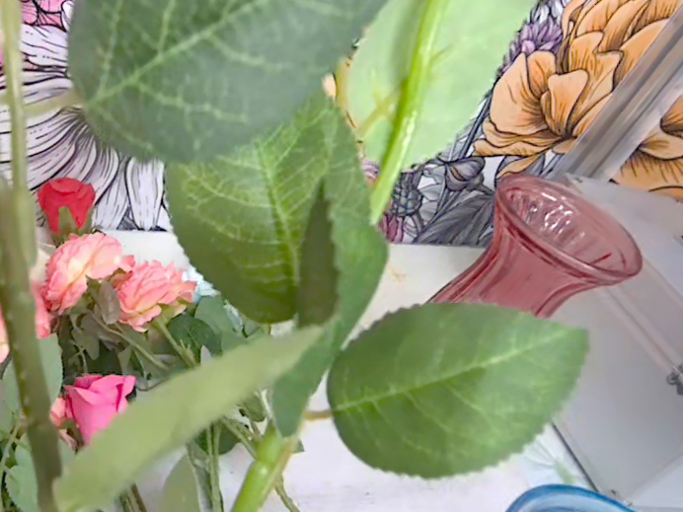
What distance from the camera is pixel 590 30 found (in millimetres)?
807

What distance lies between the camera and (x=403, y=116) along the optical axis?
155 mm

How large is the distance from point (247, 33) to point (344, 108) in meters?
0.071

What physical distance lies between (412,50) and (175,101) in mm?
84

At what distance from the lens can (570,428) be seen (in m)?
0.715

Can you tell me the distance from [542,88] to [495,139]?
0.066 metres

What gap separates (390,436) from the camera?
14.6 centimetres

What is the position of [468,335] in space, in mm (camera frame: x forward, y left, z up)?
(147, -23, -15)

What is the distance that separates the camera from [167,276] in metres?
0.485

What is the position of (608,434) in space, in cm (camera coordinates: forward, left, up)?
(68.4, -22.0, -14.9)

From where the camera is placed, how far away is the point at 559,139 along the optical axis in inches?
35.80

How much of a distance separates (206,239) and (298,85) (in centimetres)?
6.0

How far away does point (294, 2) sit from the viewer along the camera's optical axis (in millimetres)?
82

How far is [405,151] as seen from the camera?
0.519 feet

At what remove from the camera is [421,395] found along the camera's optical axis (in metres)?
0.145

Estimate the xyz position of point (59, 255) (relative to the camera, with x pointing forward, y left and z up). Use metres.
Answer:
(0.445, 0.201, 0.002)
